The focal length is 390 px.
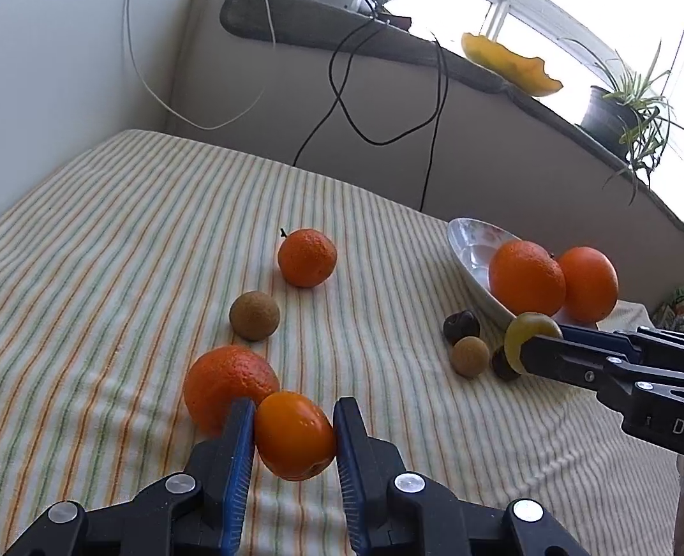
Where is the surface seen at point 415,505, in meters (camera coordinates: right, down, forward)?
(0.016, 0.046, 0.070)

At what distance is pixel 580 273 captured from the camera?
0.978 ft

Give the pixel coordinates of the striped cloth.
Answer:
(60, 293)

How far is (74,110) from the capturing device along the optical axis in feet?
0.841

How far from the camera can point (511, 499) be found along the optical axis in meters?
0.164

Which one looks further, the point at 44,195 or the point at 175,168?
the point at 175,168

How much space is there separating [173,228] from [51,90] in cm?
15.4

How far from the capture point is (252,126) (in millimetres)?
529

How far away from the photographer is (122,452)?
120 mm

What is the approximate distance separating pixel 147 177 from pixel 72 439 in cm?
23.2

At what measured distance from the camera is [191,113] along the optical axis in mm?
510

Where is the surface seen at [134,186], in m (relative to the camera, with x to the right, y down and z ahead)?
(-0.159, -0.075, 0.271)

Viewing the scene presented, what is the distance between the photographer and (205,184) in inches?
12.10

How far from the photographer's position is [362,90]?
50.9cm

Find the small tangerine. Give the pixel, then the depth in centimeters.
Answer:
(295, 436), 10.0 centimeters

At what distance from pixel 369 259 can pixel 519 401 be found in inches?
5.97

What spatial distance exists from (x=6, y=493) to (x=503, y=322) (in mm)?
308

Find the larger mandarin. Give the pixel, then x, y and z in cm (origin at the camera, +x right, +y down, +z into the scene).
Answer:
[220, 385], at (-4.3, 3.8, 13.2)

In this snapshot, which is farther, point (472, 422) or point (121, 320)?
point (472, 422)
